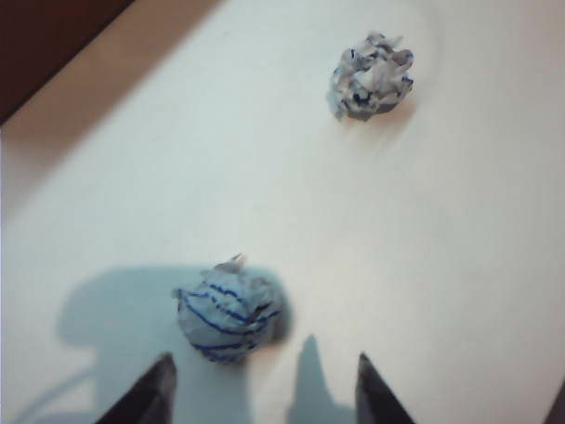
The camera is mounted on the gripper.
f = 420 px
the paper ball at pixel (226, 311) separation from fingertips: 1.7 inches
